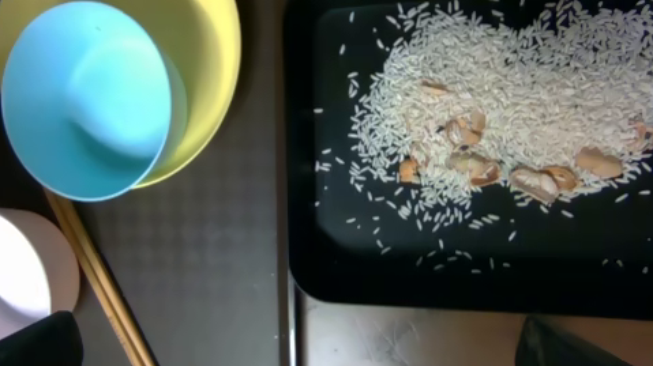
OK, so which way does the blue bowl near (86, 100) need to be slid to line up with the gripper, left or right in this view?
Right
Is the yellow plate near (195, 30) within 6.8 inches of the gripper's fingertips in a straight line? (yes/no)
No
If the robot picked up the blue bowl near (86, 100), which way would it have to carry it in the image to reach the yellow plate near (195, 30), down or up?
Up
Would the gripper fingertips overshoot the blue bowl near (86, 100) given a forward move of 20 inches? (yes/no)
Yes
